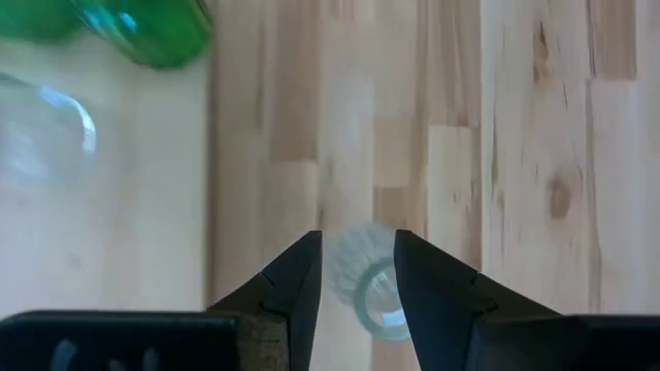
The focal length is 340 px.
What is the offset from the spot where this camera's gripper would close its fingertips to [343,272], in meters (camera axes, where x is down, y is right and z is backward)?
(0.046, -0.001, -0.150)

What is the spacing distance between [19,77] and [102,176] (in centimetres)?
8.2

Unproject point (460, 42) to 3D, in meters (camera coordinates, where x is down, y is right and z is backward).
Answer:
(-0.119, 0.104, -0.270)

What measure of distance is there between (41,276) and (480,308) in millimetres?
257

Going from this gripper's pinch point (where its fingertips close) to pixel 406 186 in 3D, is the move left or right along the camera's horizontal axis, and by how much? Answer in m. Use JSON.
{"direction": "right", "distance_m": 0.049}

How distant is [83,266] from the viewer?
0.208 m

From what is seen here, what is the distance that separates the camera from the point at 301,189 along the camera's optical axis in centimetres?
26.0

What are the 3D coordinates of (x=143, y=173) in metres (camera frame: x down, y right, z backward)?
(-0.010, -0.120, -0.212)

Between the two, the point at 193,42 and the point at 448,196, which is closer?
the point at 193,42

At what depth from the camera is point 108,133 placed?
8.32 inches

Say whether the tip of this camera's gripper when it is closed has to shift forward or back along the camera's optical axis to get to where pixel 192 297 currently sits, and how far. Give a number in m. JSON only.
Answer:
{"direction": "forward", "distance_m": 0.101}

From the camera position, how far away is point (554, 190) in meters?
0.268

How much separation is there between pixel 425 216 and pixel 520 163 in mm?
89

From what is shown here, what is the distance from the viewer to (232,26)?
0.264 meters

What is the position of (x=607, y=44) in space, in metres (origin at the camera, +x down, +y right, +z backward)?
(-0.120, 0.229, -0.274)

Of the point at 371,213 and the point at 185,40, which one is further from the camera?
the point at 371,213

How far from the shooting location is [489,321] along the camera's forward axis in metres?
0.056

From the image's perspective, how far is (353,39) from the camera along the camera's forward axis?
0.267m

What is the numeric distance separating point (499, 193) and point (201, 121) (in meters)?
0.229

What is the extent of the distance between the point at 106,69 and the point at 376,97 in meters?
0.188

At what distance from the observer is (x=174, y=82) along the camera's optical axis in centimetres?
21.4

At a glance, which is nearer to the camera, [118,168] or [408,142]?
[118,168]

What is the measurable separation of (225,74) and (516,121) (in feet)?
0.774

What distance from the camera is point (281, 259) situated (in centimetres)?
8.1

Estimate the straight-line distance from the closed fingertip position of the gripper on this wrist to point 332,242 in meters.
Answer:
0.152
